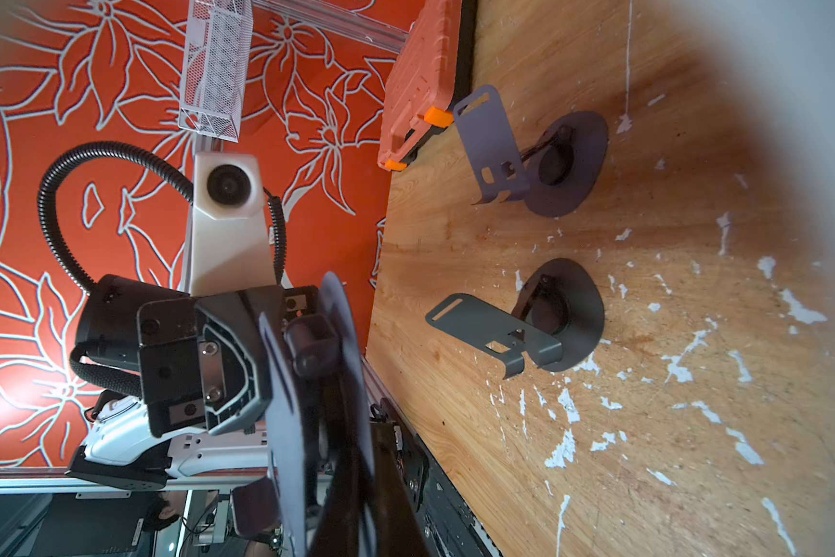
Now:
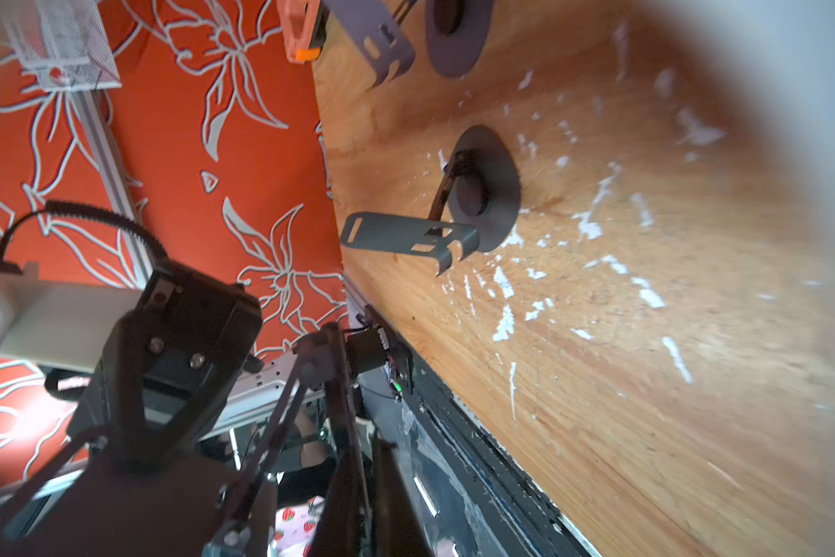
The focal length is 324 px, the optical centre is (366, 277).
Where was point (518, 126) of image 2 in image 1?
[610, 268]
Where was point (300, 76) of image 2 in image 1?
[379, 179]
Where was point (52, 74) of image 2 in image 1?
[189, 118]
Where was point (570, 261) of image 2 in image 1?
[654, 399]
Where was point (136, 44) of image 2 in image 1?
[261, 118]
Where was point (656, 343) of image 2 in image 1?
[753, 503]
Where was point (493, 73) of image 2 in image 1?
[589, 222]
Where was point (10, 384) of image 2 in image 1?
[12, 358]
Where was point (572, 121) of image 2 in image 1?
[668, 276]
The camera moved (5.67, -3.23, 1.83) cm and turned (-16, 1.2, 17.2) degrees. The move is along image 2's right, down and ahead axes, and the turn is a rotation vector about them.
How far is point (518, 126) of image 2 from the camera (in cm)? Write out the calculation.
In image 1: (610, 268)
Lens distortion: small, but non-square pixels can throw off triangulation
Depth ≈ 19.7 cm
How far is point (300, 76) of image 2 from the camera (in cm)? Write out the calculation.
In image 1: (379, 179)
Lens distortion: small, but non-square pixels can throw off triangulation
Depth ≈ 70.5 cm
